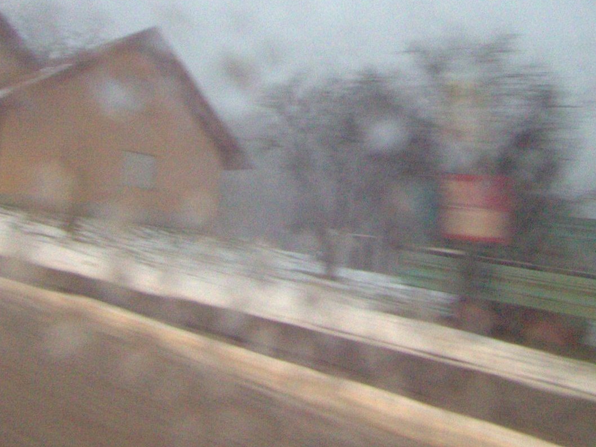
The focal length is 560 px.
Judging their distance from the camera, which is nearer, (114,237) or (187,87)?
(114,237)

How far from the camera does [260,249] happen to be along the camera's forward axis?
870 inches

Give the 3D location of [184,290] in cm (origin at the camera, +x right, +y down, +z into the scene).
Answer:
(-160, 92, 801)

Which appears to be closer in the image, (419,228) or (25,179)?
(419,228)

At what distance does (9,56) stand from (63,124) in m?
6.83

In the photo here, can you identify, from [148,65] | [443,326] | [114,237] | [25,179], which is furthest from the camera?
[148,65]

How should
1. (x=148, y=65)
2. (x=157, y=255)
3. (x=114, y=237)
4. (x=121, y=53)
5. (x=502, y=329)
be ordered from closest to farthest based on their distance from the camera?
(x=502, y=329) < (x=157, y=255) < (x=114, y=237) < (x=121, y=53) < (x=148, y=65)

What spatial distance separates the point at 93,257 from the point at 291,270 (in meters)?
7.60

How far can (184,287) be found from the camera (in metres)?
8.18

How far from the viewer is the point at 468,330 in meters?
7.66

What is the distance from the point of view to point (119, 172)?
798 inches

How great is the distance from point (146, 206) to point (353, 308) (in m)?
14.4

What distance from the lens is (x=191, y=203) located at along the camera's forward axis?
22.6 metres

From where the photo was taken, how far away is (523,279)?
7.37 metres

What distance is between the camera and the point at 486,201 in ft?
20.8

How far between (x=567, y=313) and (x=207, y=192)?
17869 millimetres

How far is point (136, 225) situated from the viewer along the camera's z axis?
19.6m

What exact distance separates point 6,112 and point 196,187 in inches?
290

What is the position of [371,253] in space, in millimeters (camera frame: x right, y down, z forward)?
(1444, 551, 10778)

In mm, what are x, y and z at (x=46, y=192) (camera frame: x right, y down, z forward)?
(-8133, -975, 18506)

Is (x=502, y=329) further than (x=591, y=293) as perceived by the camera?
Yes

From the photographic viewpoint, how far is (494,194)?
626 cm

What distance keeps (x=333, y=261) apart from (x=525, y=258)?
884cm
